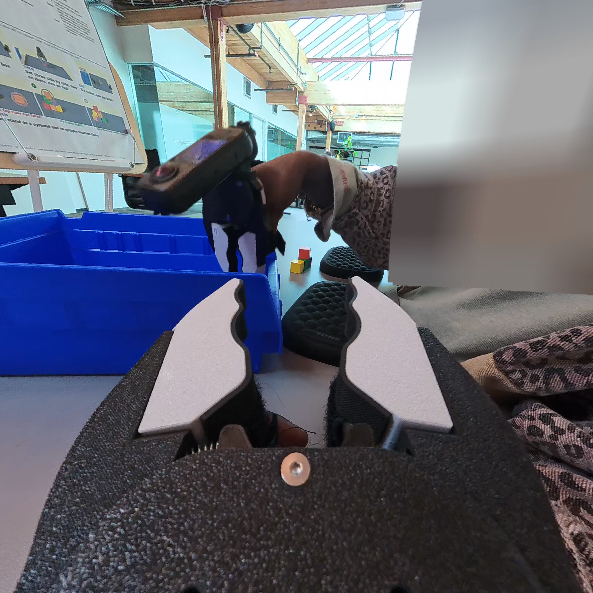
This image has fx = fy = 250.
Say the depth of the surface at [577, 416]. Report lengths in centimeters.
15.9
am i right that the surface at [127, 57] is further from camera than the surface at [44, 56]
(yes/no)
Yes
Is the surface at [174, 364] more in the foreground than the surface at [258, 479]? (yes/no)
No
Could you tell me how far apart the surface at [577, 416] and the surface at [0, 91] really are in centimeters?
78.2
